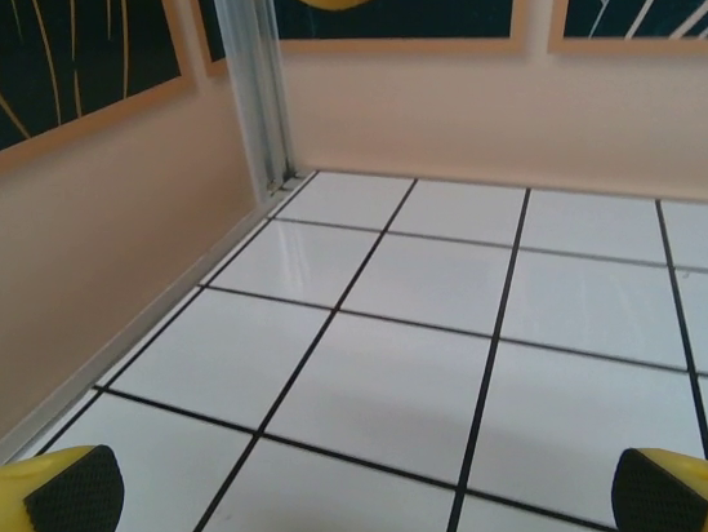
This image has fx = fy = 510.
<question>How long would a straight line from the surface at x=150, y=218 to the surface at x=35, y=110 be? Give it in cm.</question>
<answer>~11.4cm.</answer>
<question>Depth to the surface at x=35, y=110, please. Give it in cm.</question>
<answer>~31.3cm.</answer>
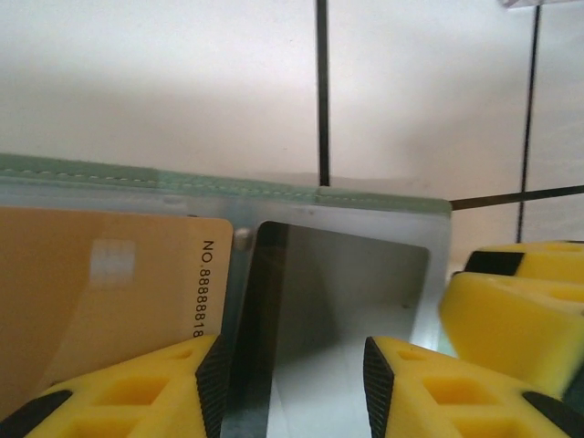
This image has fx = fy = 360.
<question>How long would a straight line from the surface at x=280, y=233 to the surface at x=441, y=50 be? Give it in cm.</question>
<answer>~8.6cm.</answer>
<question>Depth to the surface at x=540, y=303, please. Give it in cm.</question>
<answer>~7.5cm.</answer>
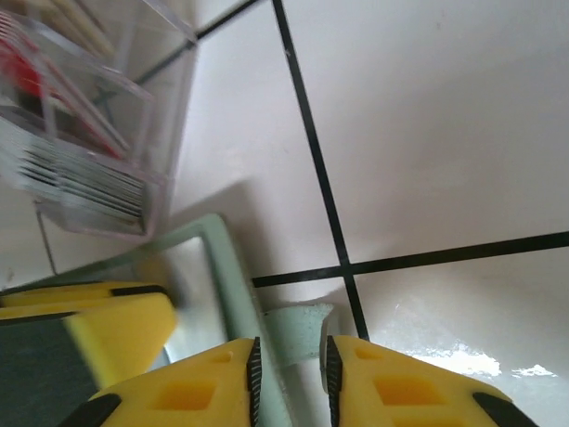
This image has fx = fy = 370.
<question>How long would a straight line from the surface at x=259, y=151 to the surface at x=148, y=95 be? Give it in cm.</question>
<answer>~6.5cm.</answer>
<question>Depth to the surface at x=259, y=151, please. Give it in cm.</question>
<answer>~13.8cm.</answer>
